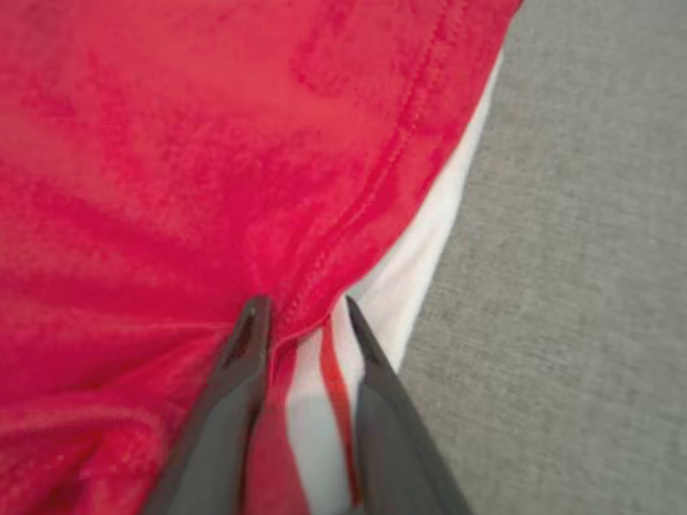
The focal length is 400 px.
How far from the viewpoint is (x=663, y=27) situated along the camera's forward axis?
0.129 m

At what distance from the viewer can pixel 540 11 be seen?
0.438ft

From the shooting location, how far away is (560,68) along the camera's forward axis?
12.1 cm

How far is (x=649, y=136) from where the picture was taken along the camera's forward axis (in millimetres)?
110

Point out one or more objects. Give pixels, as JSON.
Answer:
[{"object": "garment", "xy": [115, 170]}, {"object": "grey table", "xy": [647, 292]}]

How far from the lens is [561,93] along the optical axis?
117 mm

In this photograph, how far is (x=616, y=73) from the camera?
0.391 ft
